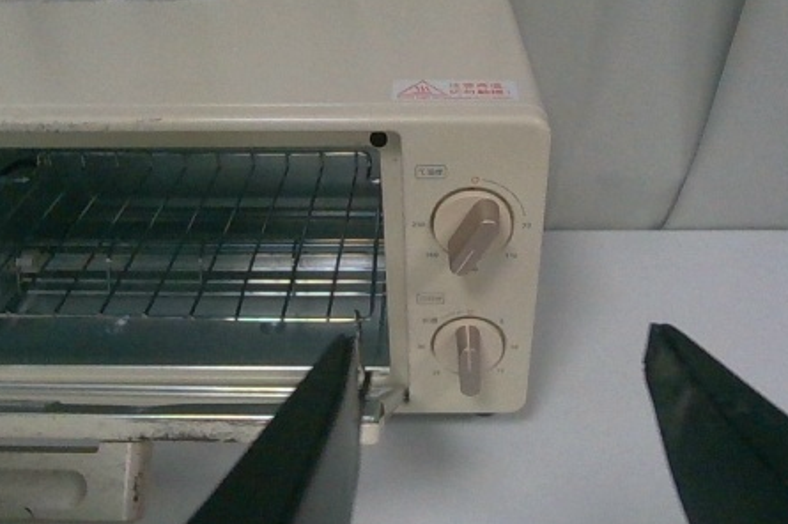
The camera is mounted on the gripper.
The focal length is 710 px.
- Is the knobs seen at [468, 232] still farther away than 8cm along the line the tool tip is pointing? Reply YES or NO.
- YES.
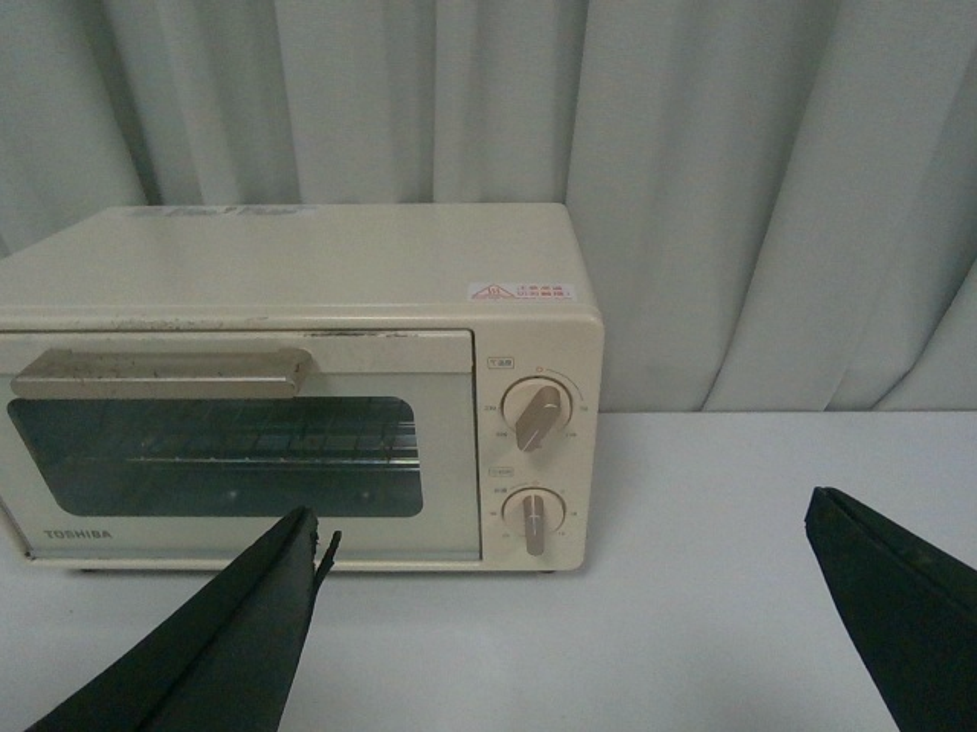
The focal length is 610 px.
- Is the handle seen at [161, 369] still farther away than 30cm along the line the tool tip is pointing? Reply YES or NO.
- NO.
